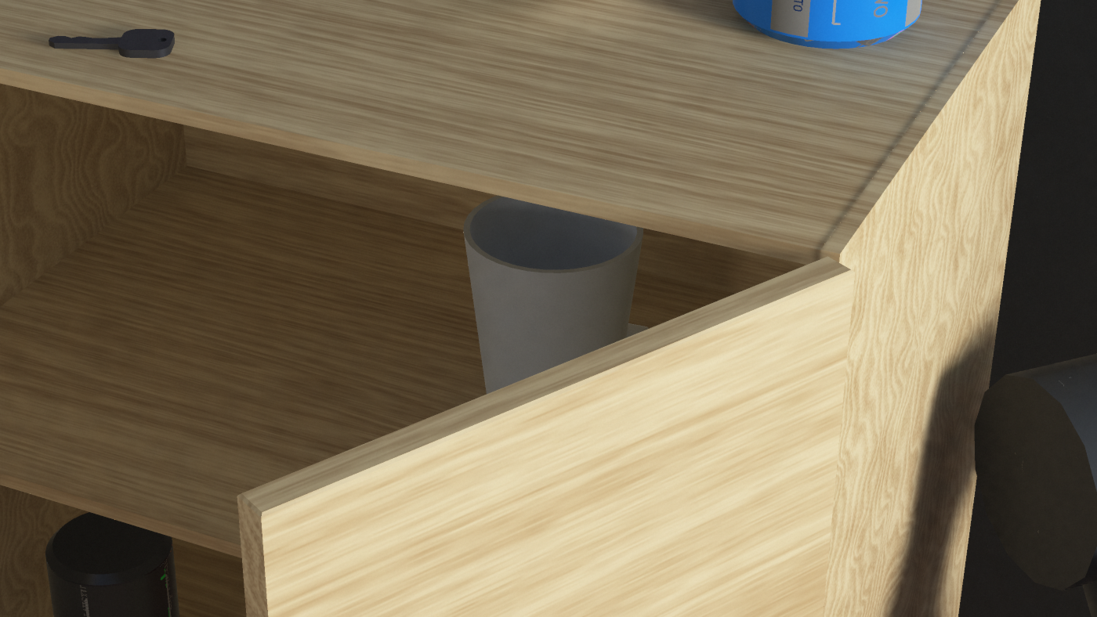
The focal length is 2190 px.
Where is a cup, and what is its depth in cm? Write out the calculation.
Pixel: (546, 301)
Opposite edges: (472, 297), (635, 274)
Span in pixels = √((635 − 472)² + (297 − 274)²) = 165 px
Physical span ≈ 7.7 cm
Depth = focal length × physical span ÷ span in pixels = 2190 × 7.7 ÷ 165 = 102.2 cm
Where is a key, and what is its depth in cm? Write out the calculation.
Pixel: (124, 44)
Opposite edges: (49, 43), (174, 43)
Span in pixels = 174 − 49 = 125 px
Physical span ≈ 5.3 cm
Depth = focal length × physical span ÷ span in pixels = 2190 × 5.3 ÷ 125 = 92.9 cm
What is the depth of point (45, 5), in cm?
97.7
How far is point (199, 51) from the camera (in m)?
0.936
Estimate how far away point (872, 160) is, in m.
0.854
